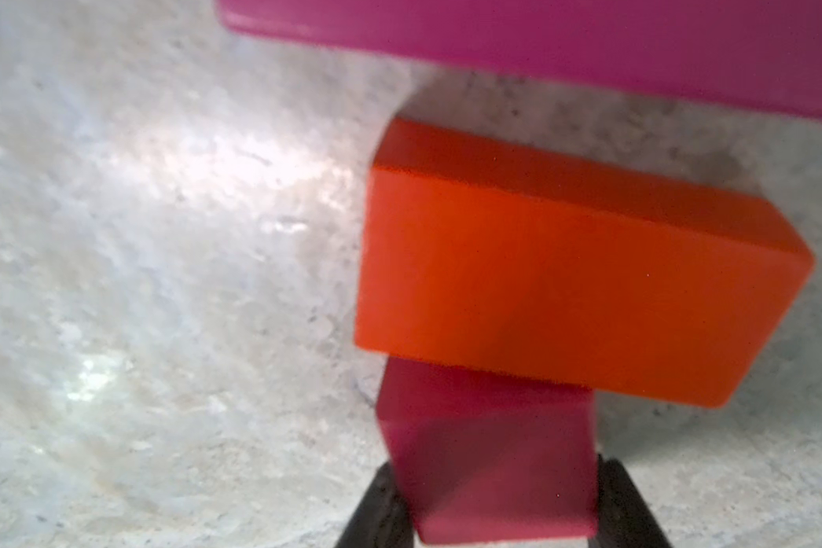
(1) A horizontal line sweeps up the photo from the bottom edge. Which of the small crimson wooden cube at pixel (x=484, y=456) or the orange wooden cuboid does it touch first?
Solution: the small crimson wooden cube
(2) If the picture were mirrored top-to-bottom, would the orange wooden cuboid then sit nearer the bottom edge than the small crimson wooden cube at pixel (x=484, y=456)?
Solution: yes
